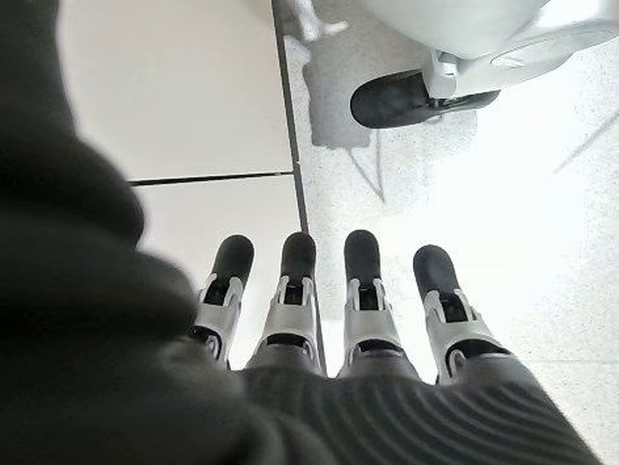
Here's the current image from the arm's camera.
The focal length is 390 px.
distance camera the point at [109, 108]
Measure in inches. A rough figure will do.

Somewhere near 9 inches.

Which has the larger depth value, the point at [189, 47] or the point at [290, 189]?

The point at [290, 189], I'd say.

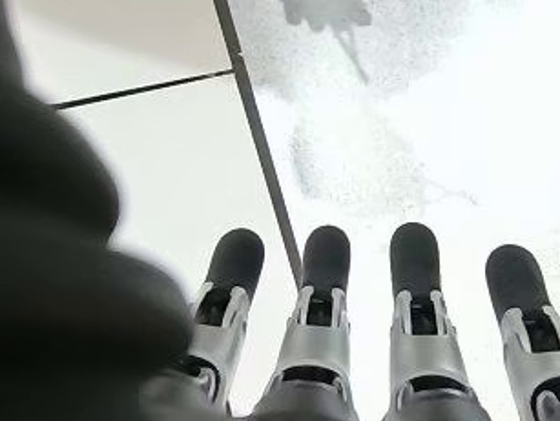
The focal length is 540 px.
distance camera the point at [336, 15]
Measure in inches. A rough figure will do.

Somewhere near 22 inches.

Which has the larger depth value, the point at [238, 184] or the point at [114, 19]?

The point at [238, 184], I'd say.

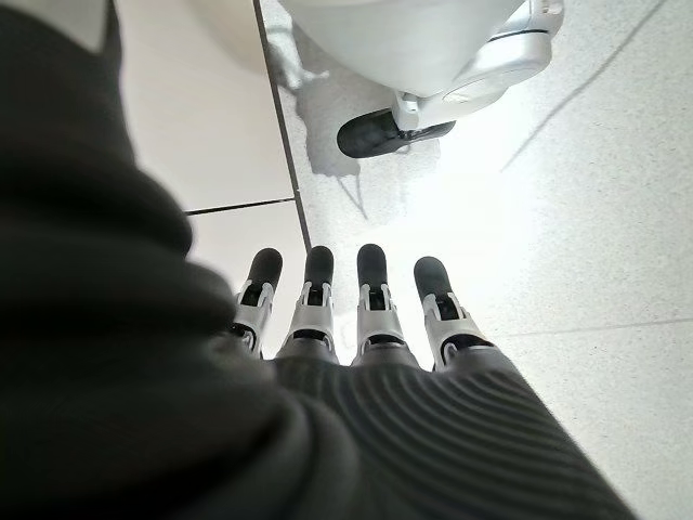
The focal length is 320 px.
distance camera the point at [510, 337]
Measure in inches. A rough figure will do.

Somewhere near 21 inches.

Which has the larger depth value, the point at [463, 146] or the point at [244, 155]?

The point at [463, 146], I'd say.

